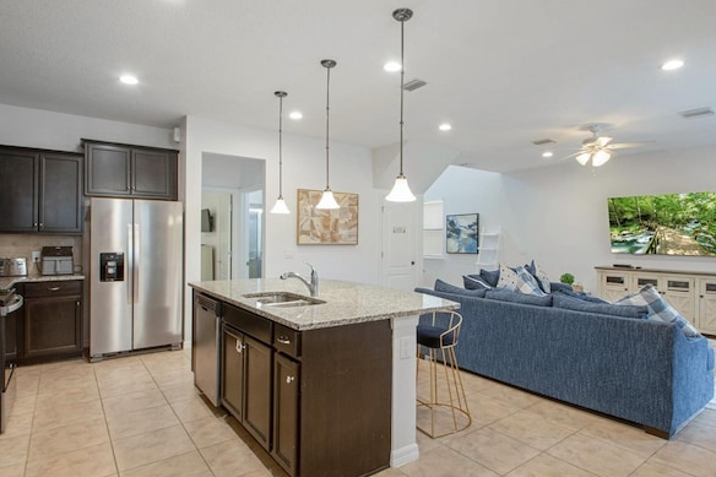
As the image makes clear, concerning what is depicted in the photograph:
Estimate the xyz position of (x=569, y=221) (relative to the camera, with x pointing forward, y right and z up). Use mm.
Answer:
(7442, 3848, 312)

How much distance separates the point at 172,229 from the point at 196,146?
1.03 m

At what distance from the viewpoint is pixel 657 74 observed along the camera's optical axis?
11.4 ft

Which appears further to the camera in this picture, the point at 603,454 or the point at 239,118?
the point at 239,118

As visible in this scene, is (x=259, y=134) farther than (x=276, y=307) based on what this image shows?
Yes

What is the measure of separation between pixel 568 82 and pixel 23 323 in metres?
5.72

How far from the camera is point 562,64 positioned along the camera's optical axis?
132 inches

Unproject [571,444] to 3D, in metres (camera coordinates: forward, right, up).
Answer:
(2.67, 1.39, -1.34)

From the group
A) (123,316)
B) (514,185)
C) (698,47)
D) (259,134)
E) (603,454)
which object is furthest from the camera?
(514,185)

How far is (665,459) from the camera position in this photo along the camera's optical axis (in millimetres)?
2475

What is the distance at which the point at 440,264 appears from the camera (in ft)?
31.3

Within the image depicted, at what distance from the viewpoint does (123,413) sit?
3.20 m

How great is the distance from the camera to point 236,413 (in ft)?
9.35

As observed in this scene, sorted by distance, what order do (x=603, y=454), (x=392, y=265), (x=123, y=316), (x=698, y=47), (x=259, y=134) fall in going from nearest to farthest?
(x=603, y=454) → (x=698, y=47) → (x=123, y=316) → (x=259, y=134) → (x=392, y=265)

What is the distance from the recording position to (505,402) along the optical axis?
3.34 meters

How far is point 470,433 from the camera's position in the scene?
9.28 ft

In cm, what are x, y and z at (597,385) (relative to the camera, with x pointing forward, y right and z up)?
(304, 178, -109)

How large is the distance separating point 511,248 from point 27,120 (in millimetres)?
7795

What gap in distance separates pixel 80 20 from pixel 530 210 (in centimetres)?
740

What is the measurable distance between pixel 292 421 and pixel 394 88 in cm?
305

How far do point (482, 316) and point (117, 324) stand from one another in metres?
3.81

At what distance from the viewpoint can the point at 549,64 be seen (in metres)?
3.35

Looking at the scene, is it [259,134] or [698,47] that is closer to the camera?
[698,47]
